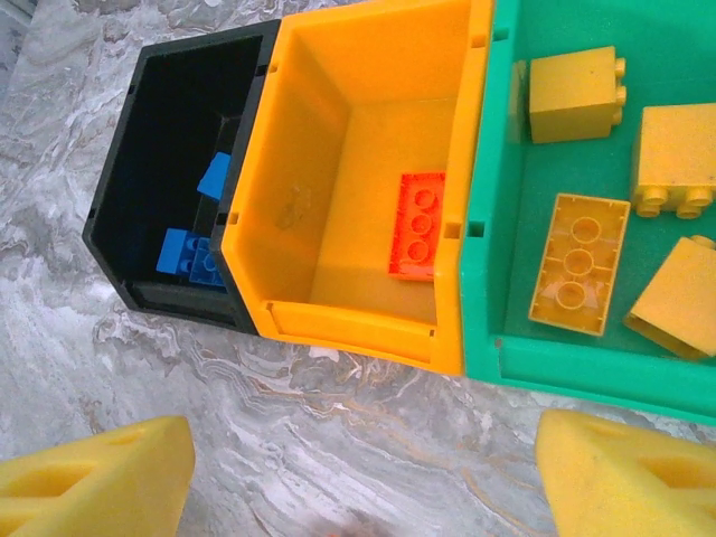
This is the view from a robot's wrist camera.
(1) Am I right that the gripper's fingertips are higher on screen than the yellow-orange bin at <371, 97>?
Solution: no
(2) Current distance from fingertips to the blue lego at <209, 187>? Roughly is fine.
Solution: 10 in
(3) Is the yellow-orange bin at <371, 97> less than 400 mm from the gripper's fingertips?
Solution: yes
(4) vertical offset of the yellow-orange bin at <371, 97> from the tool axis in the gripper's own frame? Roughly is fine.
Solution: up 2 in
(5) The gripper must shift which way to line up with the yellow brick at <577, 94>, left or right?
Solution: right
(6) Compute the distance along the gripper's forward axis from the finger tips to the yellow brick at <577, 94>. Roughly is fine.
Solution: 6 in
